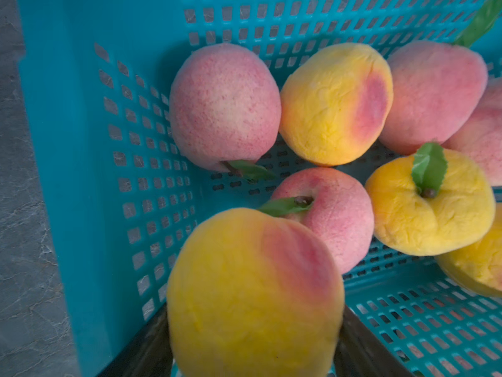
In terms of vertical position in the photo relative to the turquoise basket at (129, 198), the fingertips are further down.
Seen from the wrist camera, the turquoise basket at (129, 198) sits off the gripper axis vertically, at 1.7 inches up.
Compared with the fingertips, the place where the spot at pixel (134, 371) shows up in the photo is lower.
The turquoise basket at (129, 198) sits 3.6 inches from the camera.
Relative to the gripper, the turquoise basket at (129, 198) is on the left.
